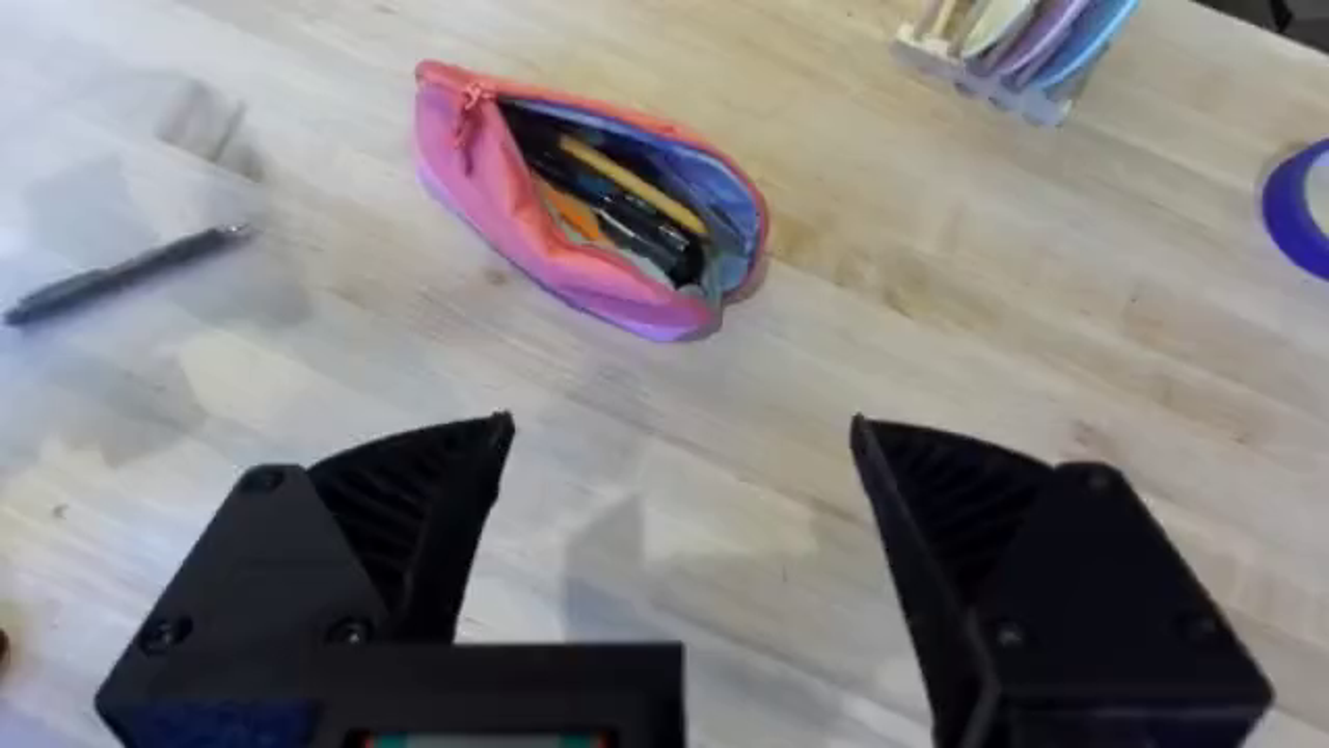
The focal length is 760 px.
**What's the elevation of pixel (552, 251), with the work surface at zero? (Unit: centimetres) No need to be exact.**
7 centimetres

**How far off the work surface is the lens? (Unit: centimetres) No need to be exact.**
46 centimetres

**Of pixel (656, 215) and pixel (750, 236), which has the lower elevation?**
Pixel (656, 215)

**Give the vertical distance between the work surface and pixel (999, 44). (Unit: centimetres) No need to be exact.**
6 centimetres

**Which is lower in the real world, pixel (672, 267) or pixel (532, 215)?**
Pixel (672, 267)

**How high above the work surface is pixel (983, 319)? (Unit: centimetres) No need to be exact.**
0 centimetres

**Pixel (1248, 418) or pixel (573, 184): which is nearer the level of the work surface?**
Pixel (1248, 418)

